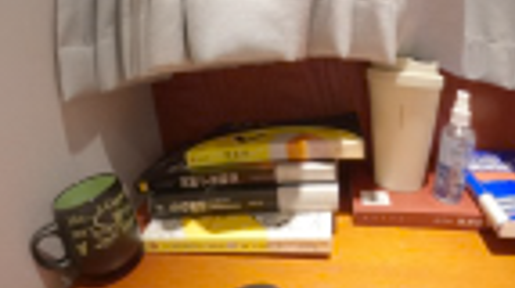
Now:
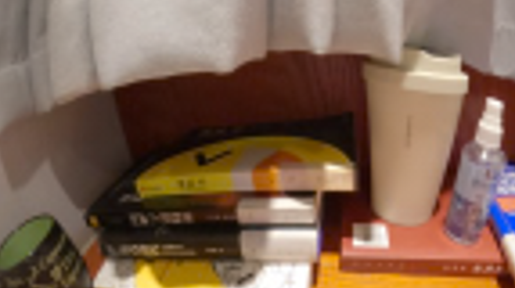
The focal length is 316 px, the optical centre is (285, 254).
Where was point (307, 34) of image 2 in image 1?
[335, 43]
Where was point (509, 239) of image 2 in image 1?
[484, 197]
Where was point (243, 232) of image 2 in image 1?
[279, 188]
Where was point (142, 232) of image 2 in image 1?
[191, 192]
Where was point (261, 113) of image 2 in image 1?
[282, 112]
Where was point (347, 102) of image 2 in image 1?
[351, 102]
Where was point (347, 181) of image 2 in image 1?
[358, 151]
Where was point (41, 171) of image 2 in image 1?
[94, 143]
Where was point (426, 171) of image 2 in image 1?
[416, 147]
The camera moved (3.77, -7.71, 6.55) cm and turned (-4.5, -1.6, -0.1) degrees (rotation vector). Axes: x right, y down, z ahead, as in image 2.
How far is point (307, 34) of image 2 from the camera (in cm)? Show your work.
Match in image 1: (335, 43)
Lens distortion: too large to triangulate
Depth: about 14.4 cm
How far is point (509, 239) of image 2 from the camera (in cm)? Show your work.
Match in image 1: (484, 197)
Lens distortion: too large to triangulate
Depth: about 23.6 cm
